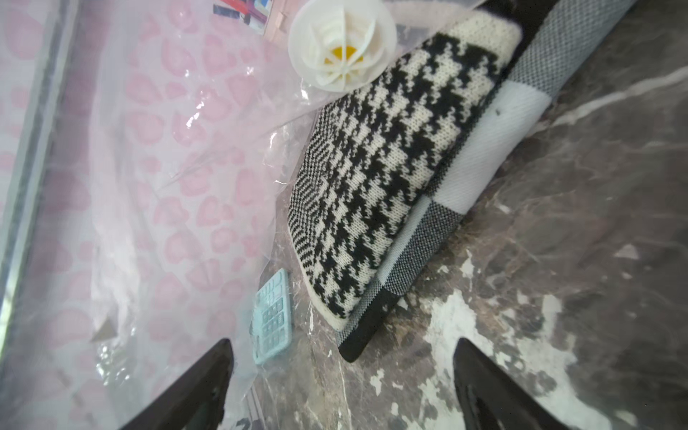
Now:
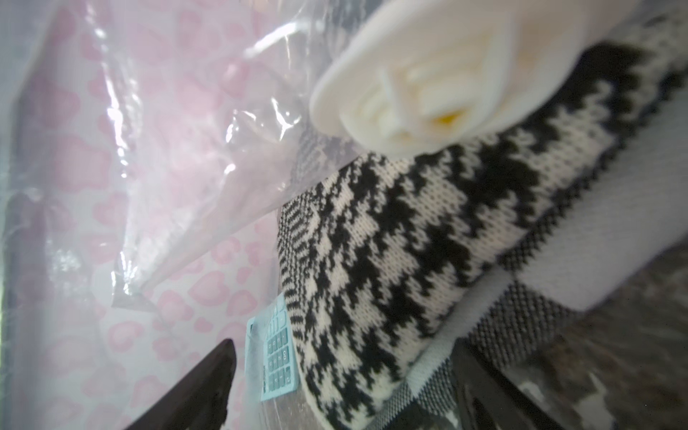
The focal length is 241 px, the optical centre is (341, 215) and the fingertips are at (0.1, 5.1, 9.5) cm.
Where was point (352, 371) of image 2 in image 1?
[347, 266]
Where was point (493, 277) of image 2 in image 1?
[422, 201]
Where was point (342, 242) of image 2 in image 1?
[344, 190]
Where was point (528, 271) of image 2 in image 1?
[437, 195]
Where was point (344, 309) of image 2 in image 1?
[344, 228]
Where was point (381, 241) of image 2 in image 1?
[367, 184]
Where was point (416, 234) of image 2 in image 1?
[385, 177]
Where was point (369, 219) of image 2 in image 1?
[361, 174]
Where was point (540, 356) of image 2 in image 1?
[447, 249]
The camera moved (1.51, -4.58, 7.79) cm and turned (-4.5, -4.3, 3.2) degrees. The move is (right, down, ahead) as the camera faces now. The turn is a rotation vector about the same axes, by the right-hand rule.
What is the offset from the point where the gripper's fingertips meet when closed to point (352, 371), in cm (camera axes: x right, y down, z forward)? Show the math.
In image 1: (347, 266)
Lens distortion: small
With the camera's turn undone = (347, 266) rotated by (4.5, 4.3, -3.2) degrees = (367, 246)
Parallax in y = 246 - 371 = -125 px
Pixels from centre = 246 - 215 = 31 px
Depth = (focal length · move down - pixels from centre · move ahead) / parallax = (241 · (-4.58) - 31 · 7.79) / (-125) = (-1103.78 - 241.49) / (-125) = -1345.27 / (-125) = 10.8 cm
Right of the camera ≈ 0.5 cm
Down from the camera ≈ 6.6 cm
From the fingertips = (right, down, depth) - fingertips = (0.5, 6.6, 10.8) - (0.1, 5.1, 9.5) = (0.4, 1.5, 1.3) cm
Between the fingers? maybe
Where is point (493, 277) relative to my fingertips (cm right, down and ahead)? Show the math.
In image 1: (422, 201)
Lens distortion: small
With the camera's turn undone = (422, 201) rotated by (4.5, 4.3, -3.2) degrees = (442, 176)
Parallax in y = 176 - 277 = -101 px
Pixels from centre = 176 - 215 = -39 px
Depth = (focal length · move down - pixels from centre · move ahead) / parallax = (241 · (-4.58) - (-39) · 7.79) / (-101) = (-1103.78 - (-303.81)) / (-101) = -799.97 / (-101) = 7.9 cm
Right of the camera = (x - centre x) · depth / focal length = (493 - 341) · 7.9 / 241 = 5.0 cm
Down from the camera = (y - centre y) · depth / focal length = (277 - 215) · 7.9 / 241 = 2.0 cm
From the fingertips = (right, down, depth) - fingertips = (5.0, 2.0, 7.9) - (0.1, 5.1, 9.5) = (4.9, -3.1, -1.6) cm
Between the fingers? no
